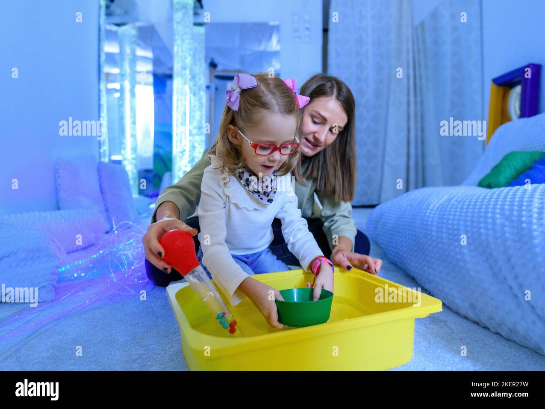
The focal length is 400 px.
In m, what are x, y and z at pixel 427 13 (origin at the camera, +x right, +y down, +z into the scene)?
(1.25, -1.53, 3.19)

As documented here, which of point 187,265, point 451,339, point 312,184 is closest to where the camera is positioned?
point 187,265

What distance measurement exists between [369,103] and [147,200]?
2.12m

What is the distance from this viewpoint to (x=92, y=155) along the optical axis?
2.17m

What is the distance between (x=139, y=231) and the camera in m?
1.64

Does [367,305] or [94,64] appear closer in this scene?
[367,305]

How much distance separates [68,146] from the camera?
1.98m

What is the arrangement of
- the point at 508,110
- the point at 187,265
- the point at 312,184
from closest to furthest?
the point at 187,265, the point at 312,184, the point at 508,110

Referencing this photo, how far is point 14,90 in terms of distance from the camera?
1.47 meters

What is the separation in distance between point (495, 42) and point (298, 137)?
188cm

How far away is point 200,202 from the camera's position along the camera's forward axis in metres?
0.93

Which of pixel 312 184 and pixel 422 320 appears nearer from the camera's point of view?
pixel 422 320

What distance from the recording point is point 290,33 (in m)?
3.53

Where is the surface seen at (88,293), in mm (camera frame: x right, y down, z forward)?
(-567, 275, 1222)

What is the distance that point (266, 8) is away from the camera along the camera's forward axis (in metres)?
3.47

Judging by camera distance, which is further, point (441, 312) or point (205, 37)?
point (205, 37)

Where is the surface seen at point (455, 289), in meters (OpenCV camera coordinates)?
(0.47, 0.22, 1.02)

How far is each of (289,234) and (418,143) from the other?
277cm

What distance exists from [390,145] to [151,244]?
10.1ft

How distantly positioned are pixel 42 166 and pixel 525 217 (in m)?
1.79

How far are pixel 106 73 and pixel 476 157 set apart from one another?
2.54 m

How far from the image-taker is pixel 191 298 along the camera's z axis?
895 millimetres

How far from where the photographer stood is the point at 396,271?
1.46m
